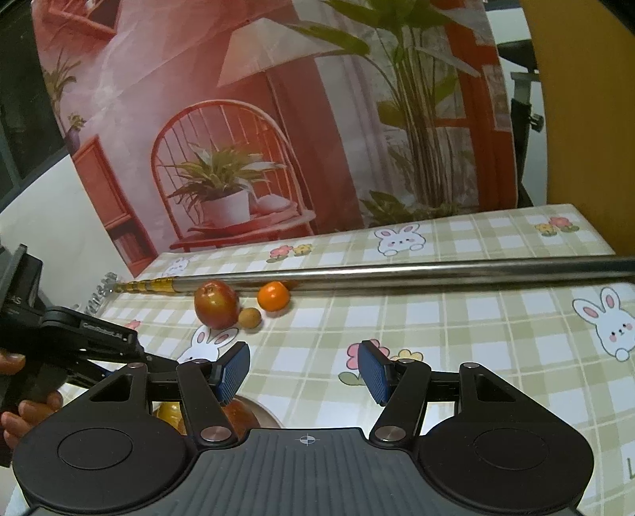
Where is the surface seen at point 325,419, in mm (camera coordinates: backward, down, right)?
(-236, 123, 19)

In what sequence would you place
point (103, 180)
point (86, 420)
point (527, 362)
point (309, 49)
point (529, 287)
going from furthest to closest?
point (103, 180) → point (309, 49) → point (529, 287) → point (527, 362) → point (86, 420)

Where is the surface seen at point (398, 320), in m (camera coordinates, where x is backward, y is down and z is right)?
(-0.301, 0.045, 0.100)

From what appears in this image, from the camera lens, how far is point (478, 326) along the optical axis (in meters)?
0.252

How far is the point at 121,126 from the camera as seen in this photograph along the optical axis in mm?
648

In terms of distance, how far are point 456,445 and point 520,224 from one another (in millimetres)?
444

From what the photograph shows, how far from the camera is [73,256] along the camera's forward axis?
1199mm

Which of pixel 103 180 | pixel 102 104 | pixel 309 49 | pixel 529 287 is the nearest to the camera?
pixel 529 287

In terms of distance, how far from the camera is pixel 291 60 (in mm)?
503

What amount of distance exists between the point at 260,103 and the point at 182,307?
464 mm

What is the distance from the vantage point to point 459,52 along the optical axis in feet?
1.337

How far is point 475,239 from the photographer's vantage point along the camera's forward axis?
0.367 m

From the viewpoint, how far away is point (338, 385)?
26.2 centimetres

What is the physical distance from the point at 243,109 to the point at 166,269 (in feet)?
1.345

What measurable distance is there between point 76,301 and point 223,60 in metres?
1.439

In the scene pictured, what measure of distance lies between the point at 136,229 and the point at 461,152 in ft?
3.151

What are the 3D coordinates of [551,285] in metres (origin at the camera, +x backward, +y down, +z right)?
(-0.245, 0.009, 0.276)

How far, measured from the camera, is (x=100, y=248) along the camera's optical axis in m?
1.236

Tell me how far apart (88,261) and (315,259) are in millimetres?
1375

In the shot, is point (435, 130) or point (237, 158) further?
point (237, 158)

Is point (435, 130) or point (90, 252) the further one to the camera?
point (90, 252)

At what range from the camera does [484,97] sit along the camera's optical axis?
0.451m
